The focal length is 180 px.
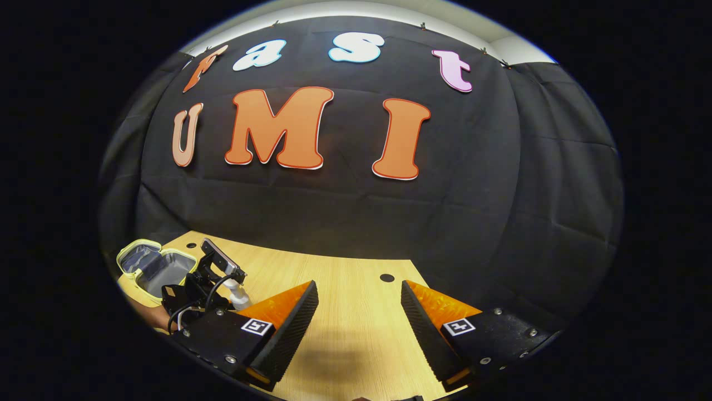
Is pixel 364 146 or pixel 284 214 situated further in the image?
pixel 284 214

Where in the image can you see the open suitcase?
(156, 264)

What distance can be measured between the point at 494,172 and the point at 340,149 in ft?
2.16

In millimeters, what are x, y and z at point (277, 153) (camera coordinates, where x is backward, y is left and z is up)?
(-523, 255, 191)

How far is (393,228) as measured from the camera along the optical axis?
659 mm

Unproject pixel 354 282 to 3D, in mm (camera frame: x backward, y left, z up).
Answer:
(-547, 7, -288)

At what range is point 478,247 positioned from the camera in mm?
717

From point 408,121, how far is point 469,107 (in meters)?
0.30

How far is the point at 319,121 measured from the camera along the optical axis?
0.49 meters

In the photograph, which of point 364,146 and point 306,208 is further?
point 306,208

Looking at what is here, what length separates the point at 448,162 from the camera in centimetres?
57.6

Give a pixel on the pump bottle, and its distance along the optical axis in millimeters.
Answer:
[237,295], 248 millimeters

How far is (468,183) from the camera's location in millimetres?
610

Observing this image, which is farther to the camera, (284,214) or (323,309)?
(284,214)

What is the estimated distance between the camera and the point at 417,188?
605mm

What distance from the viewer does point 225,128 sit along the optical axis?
458mm

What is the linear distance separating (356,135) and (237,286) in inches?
21.64

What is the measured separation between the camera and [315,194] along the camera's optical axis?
1.929 feet

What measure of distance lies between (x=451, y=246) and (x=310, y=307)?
772 millimetres
